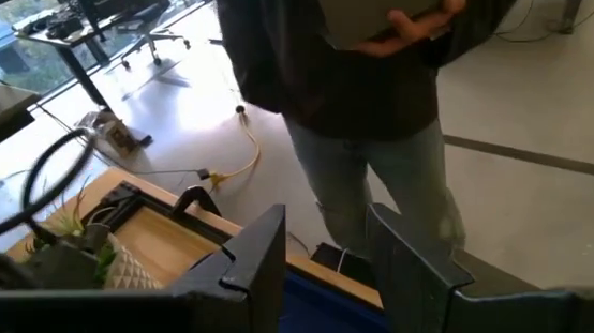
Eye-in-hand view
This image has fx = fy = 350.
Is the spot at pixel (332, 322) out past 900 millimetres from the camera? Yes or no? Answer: no
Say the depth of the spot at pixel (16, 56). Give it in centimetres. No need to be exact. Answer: 305 centimetres
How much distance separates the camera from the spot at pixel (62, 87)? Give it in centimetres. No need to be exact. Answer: 319 centimetres
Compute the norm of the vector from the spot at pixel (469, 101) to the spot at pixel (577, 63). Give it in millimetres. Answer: 727 millimetres
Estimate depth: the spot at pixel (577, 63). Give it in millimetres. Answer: 2068 millimetres
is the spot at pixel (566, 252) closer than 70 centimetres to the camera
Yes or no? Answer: no
